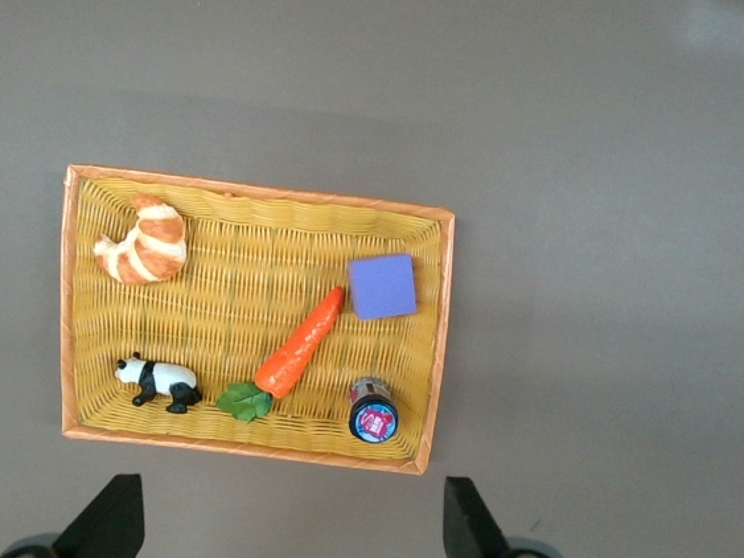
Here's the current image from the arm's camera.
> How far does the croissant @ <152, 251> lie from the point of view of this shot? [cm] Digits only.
52.6
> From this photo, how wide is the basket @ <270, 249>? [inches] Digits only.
10.9
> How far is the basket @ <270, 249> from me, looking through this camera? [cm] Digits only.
57.8
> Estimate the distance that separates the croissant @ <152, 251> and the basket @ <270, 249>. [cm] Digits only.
12.7
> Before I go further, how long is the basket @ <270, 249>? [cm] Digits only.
39.5
